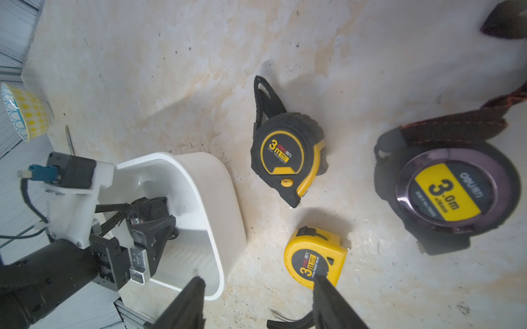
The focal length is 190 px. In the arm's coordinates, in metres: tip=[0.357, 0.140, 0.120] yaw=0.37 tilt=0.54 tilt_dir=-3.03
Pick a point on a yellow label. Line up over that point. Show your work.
Yellow label: at (447, 194)
Where the gripper would land: (316, 197)
Offset right in the image ≈ 0.080 m
Offset up in the image ≈ 0.035 m
Image right, in the arm's axes = (cos(yaw), sin(yaw)) = (cos(0.37), sin(0.37)) = (0.932, 0.362)
Image up, in the arm's axes = (-sin(yaw), cos(yaw)) = (-0.362, 0.932)
Move = offset right × image right + offset up × image up = 0.080 × (0.932, 0.362) + 0.035 × (-0.362, 0.932) = (0.062, 0.062) m
New position = tip + move = (0.357, 0.140) + (0.062, 0.062) = (0.419, 0.202) m
Length of the move = √(0.062² + 0.062²) = 0.088 m
Lined up already (within 0.02 m)? 0.088 ≥ 0.02, so no
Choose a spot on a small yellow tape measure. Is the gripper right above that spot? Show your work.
Small yellow tape measure: at (315, 254)
Where the gripper would land: (316, 197)
Offset right in the image ≈ 0.010 m
Offset up in the image ≈ -0.043 m
Image right, in the arm's axes = (cos(yaw), sin(yaw)) = (cos(0.37), sin(0.37)) = (0.932, 0.362)
Image up, in the arm's axes = (-sin(yaw), cos(yaw)) = (-0.362, 0.932)
Move = offset right × image right + offset up × image up = 0.010 × (0.932, 0.362) + (-0.043) × (-0.362, 0.932) = (0.025, -0.036) m
New position = tip + move = (0.357, 0.140) + (0.025, -0.036) = (0.382, 0.104) m
Length of the move = √(0.025² + (-0.036)²) = 0.044 m
Lined up (within 0.02 m)? 0.044 ≥ 0.02, so no
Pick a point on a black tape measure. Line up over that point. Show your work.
Black tape measure: at (288, 150)
Where the gripper would land: (316, 197)
Offset right in the image ≈ -0.018 m
Offset up in the image ≈ 0.049 m
Image right, in the arm's axes = (cos(yaw), sin(yaw)) = (cos(0.37), sin(0.37)) = (0.932, 0.362)
Image up, in the arm's axes = (-sin(yaw), cos(yaw)) = (-0.362, 0.932)
Move = offset right × image right + offset up × image up = -0.018 × (0.932, 0.362) + 0.049 × (-0.362, 0.932) = (-0.035, 0.039) m
New position = tip + move = (0.357, 0.140) + (-0.035, 0.039) = (0.322, 0.179) m
Length of the move = √((-0.035)² + 0.039²) = 0.052 m
Lined up already (within 0.02 m)? 0.052 ≥ 0.02, so no
